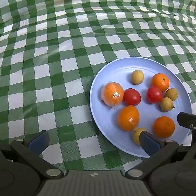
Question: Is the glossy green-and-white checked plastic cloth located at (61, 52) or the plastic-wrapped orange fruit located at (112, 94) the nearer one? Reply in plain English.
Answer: Looks like the plastic-wrapped orange fruit.

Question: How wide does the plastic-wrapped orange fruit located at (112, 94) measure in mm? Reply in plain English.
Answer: roughly 39mm

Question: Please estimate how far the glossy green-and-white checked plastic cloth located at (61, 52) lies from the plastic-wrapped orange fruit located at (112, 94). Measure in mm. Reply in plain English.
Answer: I'd say 160mm.

